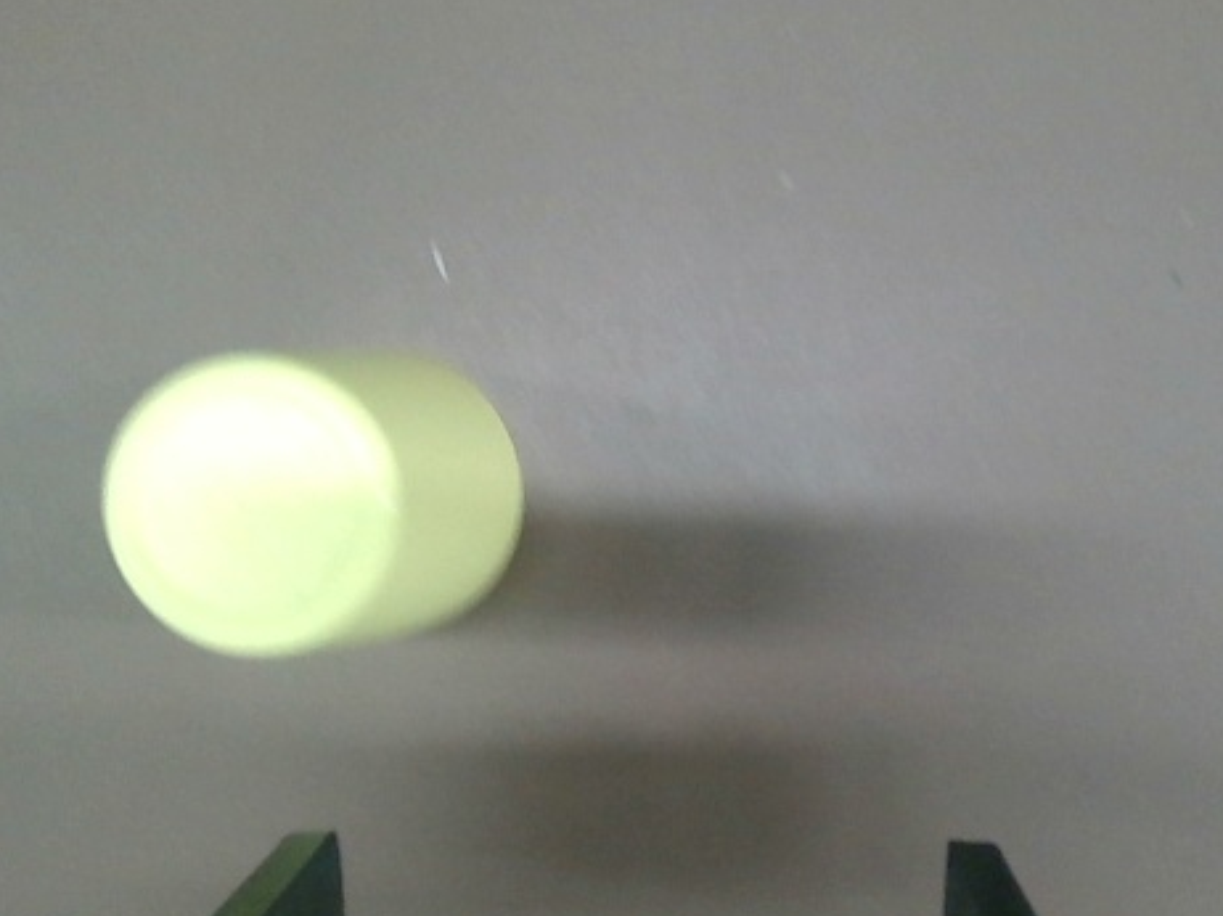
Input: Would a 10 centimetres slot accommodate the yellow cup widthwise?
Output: Yes
